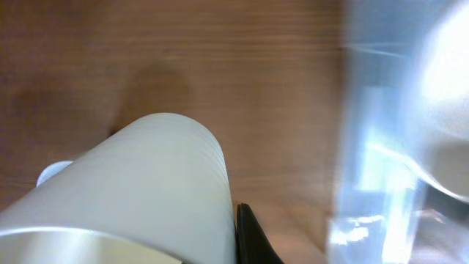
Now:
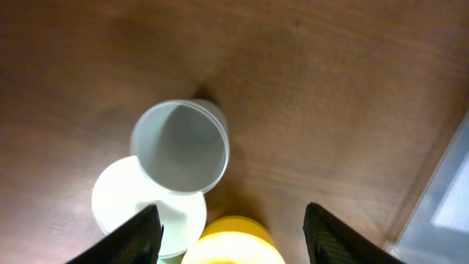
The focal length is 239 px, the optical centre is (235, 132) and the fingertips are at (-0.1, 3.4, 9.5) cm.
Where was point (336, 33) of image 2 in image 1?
[203, 49]
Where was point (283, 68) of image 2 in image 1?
[171, 94]
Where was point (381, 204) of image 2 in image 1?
[308, 184]
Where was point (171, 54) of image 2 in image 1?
[74, 110]
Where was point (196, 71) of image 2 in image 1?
[100, 118]
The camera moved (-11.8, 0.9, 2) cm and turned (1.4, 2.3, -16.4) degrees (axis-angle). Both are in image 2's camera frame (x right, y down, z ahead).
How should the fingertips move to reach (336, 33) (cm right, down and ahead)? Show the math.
Same point in image 1: (203, 49)
Lens distortion: small
Without the rotation = (203, 49) rotated by (-1.4, -2.3, 16.4) degrees = (217, 48)
Disparity in x = 217 − 336 = -119 px
Pixels from centre = 217 − 235 = -18 px
Depth = (focal length × move right − pixels from centre × move ahead) / disparity = (239 × (-11.8) − (-18) × 2) / (-119) = (-2820.2 − (-36)) / (-119) = -2784.2 / (-119) = 23.4 cm
Right of the camera ≈ 10.0 cm
Down from the camera ≈ -9.8 cm
From the fingertips = (right, down, depth) − fingertips = (10.0, -9.8, 23.4) − (-0.1, 3.4, 9.5) = (10.1, -13.2, 13.9) cm
Is that point where the fingertips would close? no
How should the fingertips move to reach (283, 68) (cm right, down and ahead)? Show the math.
Same point in image 1: (171, 94)
Lens distortion: small
Without the rotation = (171, 94) rotated by (-1.4, -2.3, 16.4) degrees = (174, 82)
Disparity in x = 174 − 283 = -109 px
Pixels from centre = 174 − 235 = -61 px
Depth = (focal length × move right − pixels from centre × move ahead) / disparity = (239 × (-11.8) − (-61) × 2) / (-109) = (-2820.2 − (-122)) / (-109) = -2698.2 / (-109) = 24.8 cm
Right of the camera = (x − centre x) × depth / focal length = (283 − 235) × 24.8 / 239 = 5.0 cm
Down from the camera = (y − centre y) × depth / focal length = (68 − 132) × 24.8 / 239 = -6.6 cm
From the fingertips = (right, down, depth) − fingertips = (5.0, -6.6, 24.8) − (-0.1, 3.4, 9.5) = (5.1, -10.0, 15.3) cm
Is that point where the fingertips would close? no
